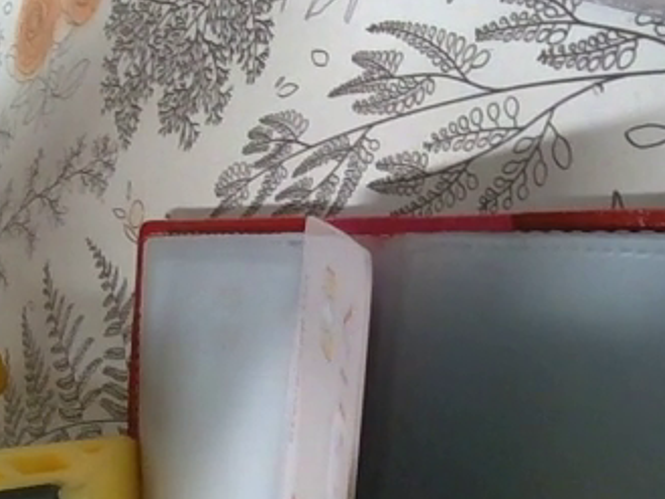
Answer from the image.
Figure out the depth difference between the surface at (114, 110) and the closer surface at (277, 417)
Options: 0.09 m | 0.04 m

0.09 m

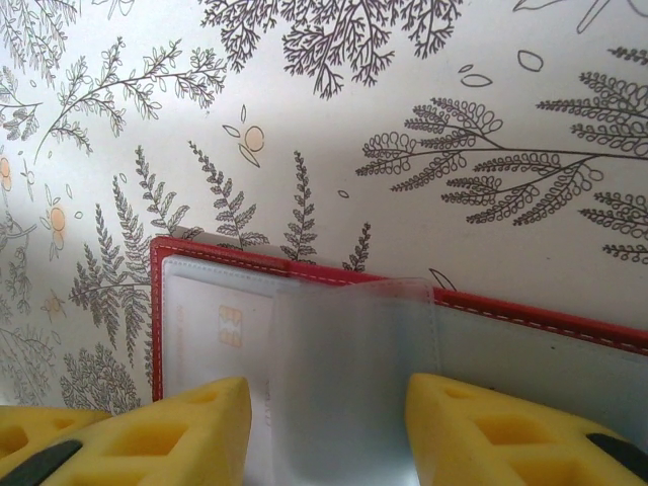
Figure out the depth difference between the surface at (47, 138) and the closer surface at (391, 76)
Options: 0.04 m | 0.09 m

0.09 m

